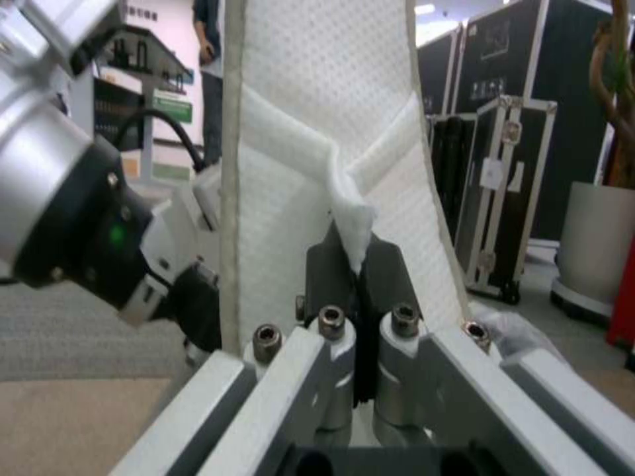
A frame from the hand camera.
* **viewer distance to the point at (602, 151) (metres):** 2.1
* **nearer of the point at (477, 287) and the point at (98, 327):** point at (98, 327)
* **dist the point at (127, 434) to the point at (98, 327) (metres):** 0.4
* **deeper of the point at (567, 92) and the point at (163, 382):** point at (567, 92)
